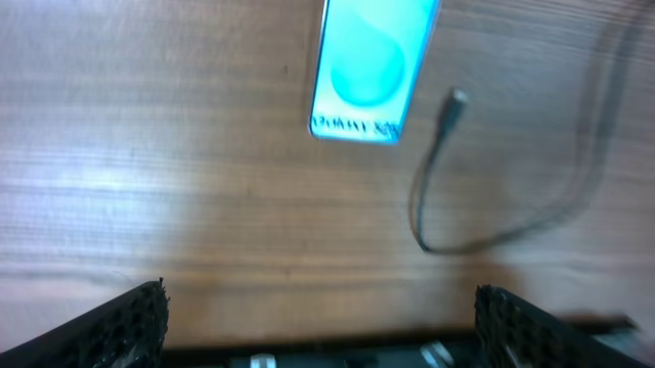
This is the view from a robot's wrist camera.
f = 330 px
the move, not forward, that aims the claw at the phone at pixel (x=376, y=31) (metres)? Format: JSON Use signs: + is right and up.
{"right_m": 0.031, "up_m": 0.068}
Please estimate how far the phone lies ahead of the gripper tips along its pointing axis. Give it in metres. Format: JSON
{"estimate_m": 0.161}
